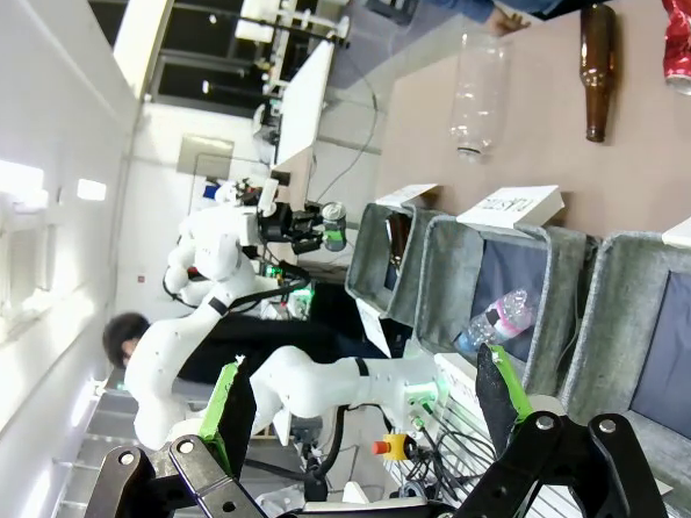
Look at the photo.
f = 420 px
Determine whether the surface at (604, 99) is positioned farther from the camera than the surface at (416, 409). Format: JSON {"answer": false}
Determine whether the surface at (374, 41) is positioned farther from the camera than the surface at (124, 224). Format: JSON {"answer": false}
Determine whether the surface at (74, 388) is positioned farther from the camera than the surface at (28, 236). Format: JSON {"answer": true}
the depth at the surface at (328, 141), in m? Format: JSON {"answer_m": 2.86}
